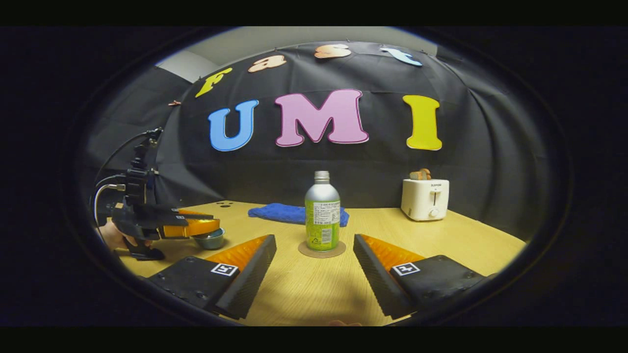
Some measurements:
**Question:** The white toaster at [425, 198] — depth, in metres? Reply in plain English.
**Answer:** It's roughly 0.366m from the lens.

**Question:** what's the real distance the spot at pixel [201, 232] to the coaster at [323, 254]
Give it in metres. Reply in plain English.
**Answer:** approx 0.240m

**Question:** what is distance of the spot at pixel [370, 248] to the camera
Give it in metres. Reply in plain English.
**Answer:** Roughly 0.108m from the viewpoint.

